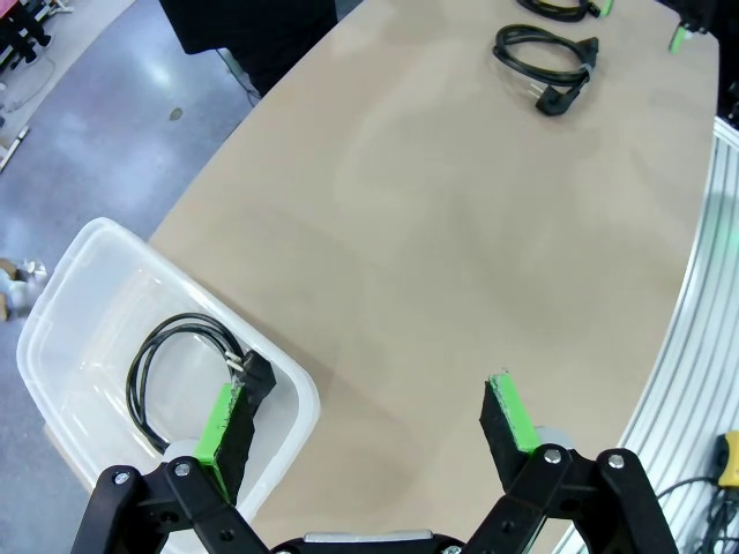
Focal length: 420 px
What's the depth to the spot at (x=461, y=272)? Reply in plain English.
From the look of it, the spot at (x=461, y=272) is 0.431 meters from the camera.
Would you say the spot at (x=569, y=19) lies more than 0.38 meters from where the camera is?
Yes.
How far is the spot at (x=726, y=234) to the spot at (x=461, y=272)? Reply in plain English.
The vector from the spot at (x=726, y=234) to the spot at (x=461, y=272) has a length of 0.542 meters.
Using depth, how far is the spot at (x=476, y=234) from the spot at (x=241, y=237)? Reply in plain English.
The spot at (x=476, y=234) and the spot at (x=241, y=237) sit about 0.270 meters from each other.
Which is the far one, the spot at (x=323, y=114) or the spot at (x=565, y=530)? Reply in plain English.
When the spot at (x=323, y=114) and the spot at (x=565, y=530) are compared by camera distance, the farther is the spot at (x=323, y=114).
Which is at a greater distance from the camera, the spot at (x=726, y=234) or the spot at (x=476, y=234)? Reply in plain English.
Of the spot at (x=726, y=234) and the spot at (x=476, y=234), the camera is farther from the spot at (x=726, y=234).
